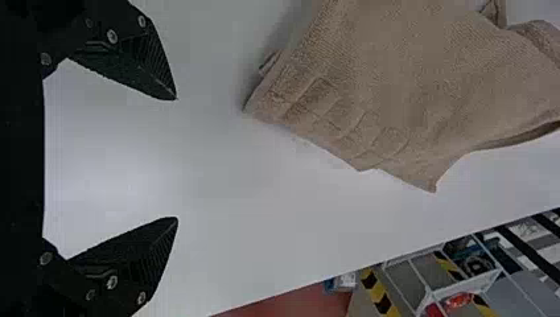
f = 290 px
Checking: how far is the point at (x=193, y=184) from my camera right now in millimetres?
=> Approximately 296 mm.
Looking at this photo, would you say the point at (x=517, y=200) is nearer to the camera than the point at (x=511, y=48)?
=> No.
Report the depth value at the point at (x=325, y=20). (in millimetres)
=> Approximately 221 mm.
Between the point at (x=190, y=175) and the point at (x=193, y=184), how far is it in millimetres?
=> Approximately 12 mm.
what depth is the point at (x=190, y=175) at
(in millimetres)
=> Approximately 289 mm.
